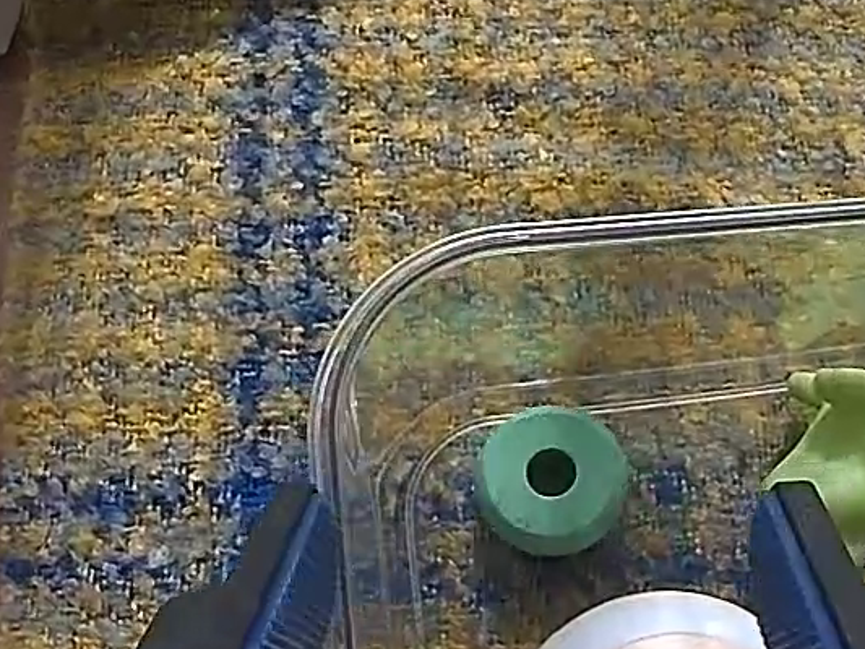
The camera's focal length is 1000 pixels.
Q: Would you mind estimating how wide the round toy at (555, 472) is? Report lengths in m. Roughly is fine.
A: Close to 0.03 meters.
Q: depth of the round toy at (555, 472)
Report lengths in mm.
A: Maybe 215 millimeters.
